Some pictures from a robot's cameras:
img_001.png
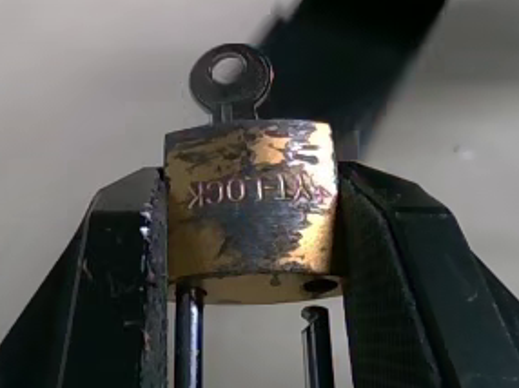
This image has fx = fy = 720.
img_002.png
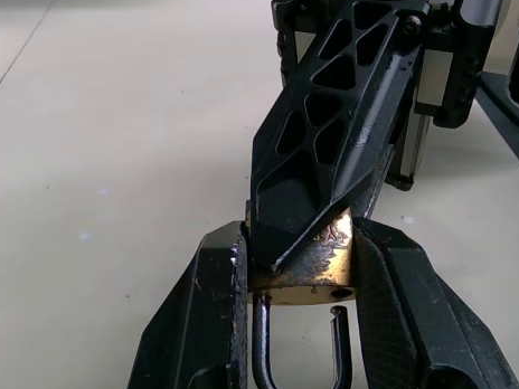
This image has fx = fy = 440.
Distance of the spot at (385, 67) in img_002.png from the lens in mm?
103 millimeters or so.
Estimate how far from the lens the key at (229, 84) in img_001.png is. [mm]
Somewhere near 110 millimeters.
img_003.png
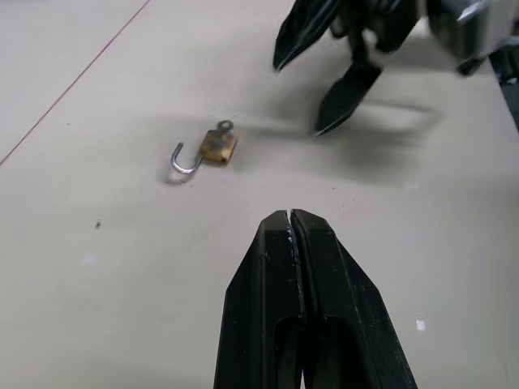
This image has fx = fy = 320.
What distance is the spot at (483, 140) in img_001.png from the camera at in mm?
I'd say 263 millimeters.
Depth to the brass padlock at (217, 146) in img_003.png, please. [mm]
231 millimeters from the camera.
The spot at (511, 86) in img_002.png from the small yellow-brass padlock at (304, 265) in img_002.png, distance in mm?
Estimated: 88 millimeters.
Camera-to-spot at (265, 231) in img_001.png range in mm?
91 millimeters or so.
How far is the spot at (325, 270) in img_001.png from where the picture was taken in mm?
That's 91 millimeters.
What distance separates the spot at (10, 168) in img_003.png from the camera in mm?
That's 221 millimeters.
